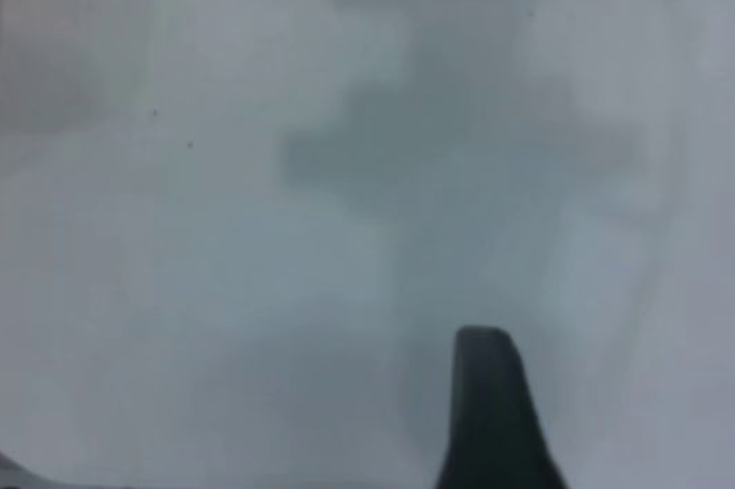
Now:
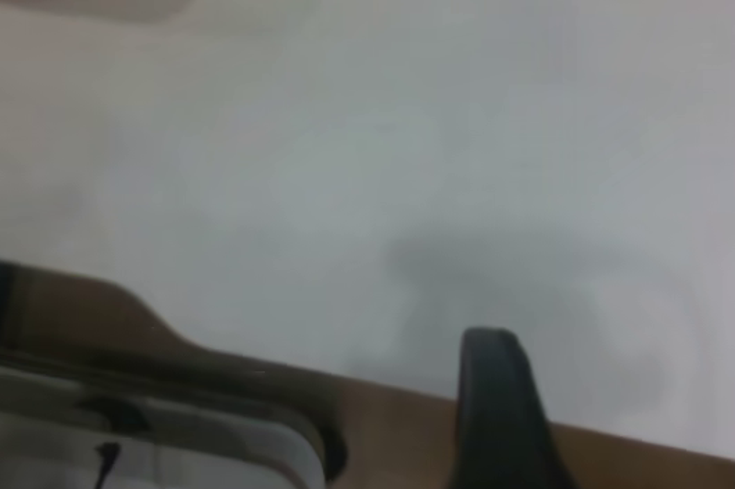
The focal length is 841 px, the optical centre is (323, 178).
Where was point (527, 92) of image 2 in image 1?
[400, 154]
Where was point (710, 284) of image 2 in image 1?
[614, 345]
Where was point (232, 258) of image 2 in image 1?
[74, 383]
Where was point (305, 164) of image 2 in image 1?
[146, 267]
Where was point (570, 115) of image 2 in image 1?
[452, 177]
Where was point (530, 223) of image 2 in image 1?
[414, 303]
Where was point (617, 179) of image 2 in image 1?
[509, 244]
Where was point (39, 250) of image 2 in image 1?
out of view
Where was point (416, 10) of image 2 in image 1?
[257, 67]
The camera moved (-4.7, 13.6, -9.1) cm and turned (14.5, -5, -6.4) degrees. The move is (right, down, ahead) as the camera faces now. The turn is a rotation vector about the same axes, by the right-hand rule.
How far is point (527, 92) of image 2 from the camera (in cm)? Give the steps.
Same point in image 1: (400, 154)
Lens distortion: small
With the camera's turn undone = (400, 154) rotated by (-14.5, 5, 6.4) degrees = (468, 384)
Parallax in y = 384 − 92 = 292 px
Pixels from centre = 384 − 178 = 206 px
Depth = (focal length × move down − pixels from centre × move ahead) / parallax = (841 × 13.6 − 206 × (-9.1)) / 292 = (11437.6 − (-1874.6)) / 292 = 13312.2 / 292 = 45.6 cm
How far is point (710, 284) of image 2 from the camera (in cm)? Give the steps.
Same point in image 1: (614, 345)
Lens distortion: small
With the camera's turn undone = (614, 345) rotated by (-14.5, 5, 6.4) degrees = (696, 636)
Parallax in y = 636 − 284 = 352 px
Pixels from centre = 636 − 178 = 458 px
Depth = (focal length × move down − pixels from centre × move ahead) / parallax = (841 × 13.6 − 458 × (-9.1)) / 352 = (11437.6 − (-4167.8)) / 352 = 15605.4 / 352 = 44.3 cm
